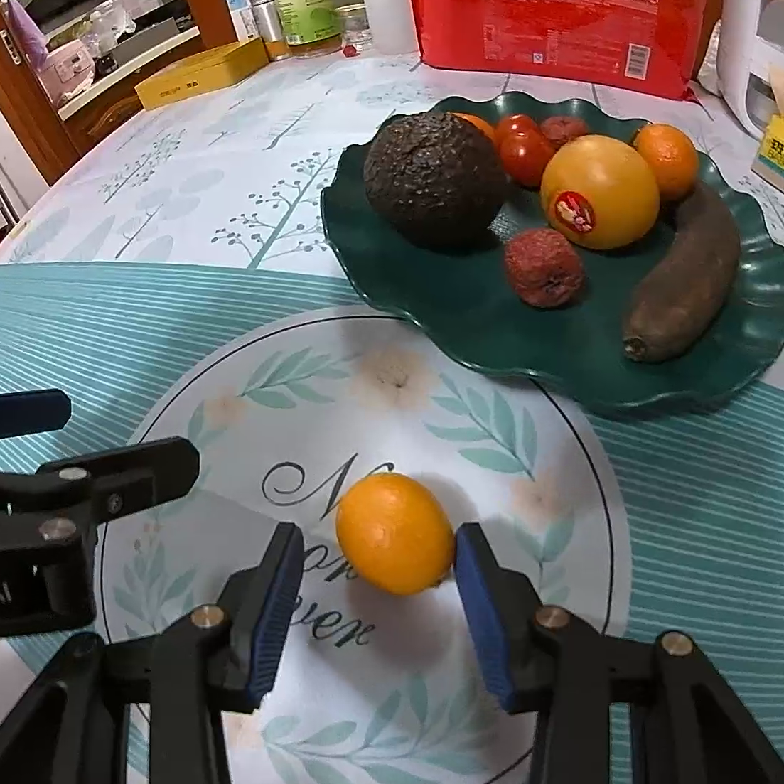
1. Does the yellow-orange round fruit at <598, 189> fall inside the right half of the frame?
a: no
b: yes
b
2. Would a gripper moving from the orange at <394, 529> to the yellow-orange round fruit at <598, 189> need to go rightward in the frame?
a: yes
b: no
a
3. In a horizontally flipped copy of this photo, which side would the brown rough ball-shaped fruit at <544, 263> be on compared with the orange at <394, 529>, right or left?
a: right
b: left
b
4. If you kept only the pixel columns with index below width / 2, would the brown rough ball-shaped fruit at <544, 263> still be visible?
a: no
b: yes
a
